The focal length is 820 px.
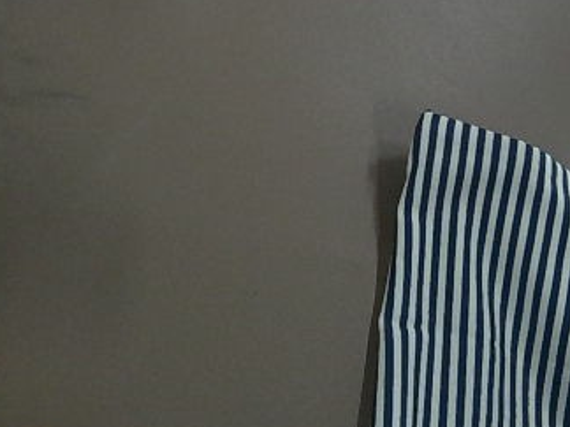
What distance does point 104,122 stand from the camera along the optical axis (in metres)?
0.31

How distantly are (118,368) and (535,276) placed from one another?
0.17 m

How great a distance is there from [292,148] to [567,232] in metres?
0.12

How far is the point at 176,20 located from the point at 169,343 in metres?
0.13

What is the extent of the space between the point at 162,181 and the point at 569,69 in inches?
8.19

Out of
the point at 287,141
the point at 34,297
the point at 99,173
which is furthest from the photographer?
the point at 287,141

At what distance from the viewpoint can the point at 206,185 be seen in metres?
0.31

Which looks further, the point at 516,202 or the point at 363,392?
the point at 516,202

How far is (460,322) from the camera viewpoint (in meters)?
0.32

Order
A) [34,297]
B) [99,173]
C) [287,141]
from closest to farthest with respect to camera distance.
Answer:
[34,297] → [99,173] → [287,141]

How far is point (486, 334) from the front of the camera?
323mm

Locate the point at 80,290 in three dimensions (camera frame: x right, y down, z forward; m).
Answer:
(-0.069, 0.026, 0.285)

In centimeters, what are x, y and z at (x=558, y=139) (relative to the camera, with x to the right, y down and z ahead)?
(12.7, -3.4, 37.0)

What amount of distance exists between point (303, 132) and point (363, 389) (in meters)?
0.10

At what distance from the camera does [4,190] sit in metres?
0.29

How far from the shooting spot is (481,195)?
332 mm

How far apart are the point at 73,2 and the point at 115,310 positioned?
12.1cm

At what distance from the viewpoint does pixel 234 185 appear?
314 mm

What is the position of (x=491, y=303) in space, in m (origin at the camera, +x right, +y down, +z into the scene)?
(0.083, 0.036, 0.330)

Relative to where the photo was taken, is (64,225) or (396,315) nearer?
(64,225)

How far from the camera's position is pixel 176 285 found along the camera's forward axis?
0.969 feet

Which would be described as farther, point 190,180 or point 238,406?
point 190,180

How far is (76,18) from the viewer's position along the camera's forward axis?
31.7 centimetres
